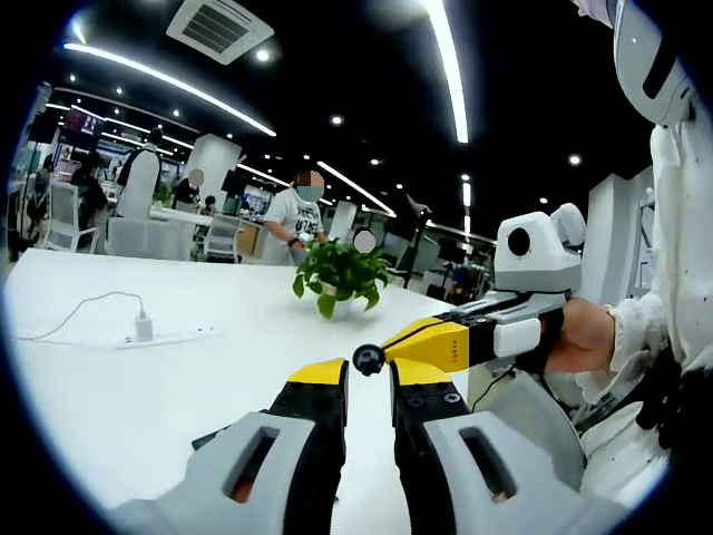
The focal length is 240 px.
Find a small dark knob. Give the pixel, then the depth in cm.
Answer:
(368, 359), 12.1 cm

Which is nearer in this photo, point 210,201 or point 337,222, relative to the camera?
point 210,201

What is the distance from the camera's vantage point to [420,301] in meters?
1.626

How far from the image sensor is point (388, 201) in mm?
5648

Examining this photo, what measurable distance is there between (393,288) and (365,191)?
4191 millimetres

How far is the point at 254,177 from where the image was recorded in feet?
18.259

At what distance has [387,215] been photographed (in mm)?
5574

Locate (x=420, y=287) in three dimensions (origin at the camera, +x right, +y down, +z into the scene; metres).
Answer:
(1.070, 0.527, 4.443)

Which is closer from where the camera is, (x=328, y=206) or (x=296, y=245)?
(x=296, y=245)

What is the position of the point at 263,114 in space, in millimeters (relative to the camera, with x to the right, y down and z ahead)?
(-1892, -2706, 3478)

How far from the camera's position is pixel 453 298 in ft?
13.895

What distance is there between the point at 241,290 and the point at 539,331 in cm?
90.9

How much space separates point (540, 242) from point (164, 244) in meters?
1.287

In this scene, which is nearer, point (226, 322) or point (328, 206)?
point (226, 322)

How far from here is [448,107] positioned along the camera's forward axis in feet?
7.870

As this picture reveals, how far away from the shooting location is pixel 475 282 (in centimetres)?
428.0

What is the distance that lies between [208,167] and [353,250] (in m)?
5.766

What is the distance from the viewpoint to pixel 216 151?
15.001ft
